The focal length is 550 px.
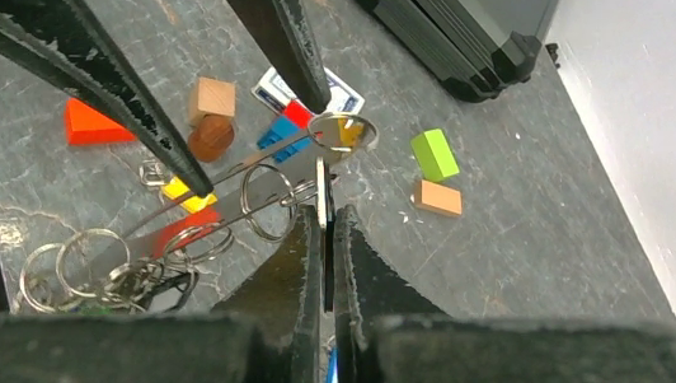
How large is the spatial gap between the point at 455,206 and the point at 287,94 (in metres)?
0.202

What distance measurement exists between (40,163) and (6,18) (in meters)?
0.307

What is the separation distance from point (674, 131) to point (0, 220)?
2.420 feet

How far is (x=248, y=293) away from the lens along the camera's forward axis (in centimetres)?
8.9

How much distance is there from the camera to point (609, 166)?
0.747m

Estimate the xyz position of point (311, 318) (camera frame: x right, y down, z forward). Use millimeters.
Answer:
(-4, 18, 79)

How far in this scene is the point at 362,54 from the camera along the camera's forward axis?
1.877 ft

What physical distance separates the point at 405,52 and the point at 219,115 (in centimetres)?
26.6

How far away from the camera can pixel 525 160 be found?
656 mm

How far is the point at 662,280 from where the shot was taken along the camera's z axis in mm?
723

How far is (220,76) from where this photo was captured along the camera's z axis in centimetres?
47.2

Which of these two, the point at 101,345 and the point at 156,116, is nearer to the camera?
the point at 101,345

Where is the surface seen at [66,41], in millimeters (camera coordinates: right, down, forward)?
(-56, -31, 111)

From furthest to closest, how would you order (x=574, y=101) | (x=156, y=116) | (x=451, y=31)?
1. (x=574, y=101)
2. (x=451, y=31)
3. (x=156, y=116)

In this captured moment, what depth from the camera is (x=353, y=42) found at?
570mm

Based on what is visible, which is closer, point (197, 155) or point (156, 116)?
point (156, 116)

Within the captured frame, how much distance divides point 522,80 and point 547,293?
0.229 metres

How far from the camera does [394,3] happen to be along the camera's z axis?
0.558m

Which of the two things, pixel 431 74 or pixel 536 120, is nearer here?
pixel 431 74

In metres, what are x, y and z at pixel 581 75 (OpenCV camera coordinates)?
(0.344, -0.164, 0.766)

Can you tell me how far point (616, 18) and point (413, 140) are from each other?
381mm

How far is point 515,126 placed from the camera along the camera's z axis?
0.668m

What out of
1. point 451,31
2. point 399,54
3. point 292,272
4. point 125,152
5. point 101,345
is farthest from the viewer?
point 399,54
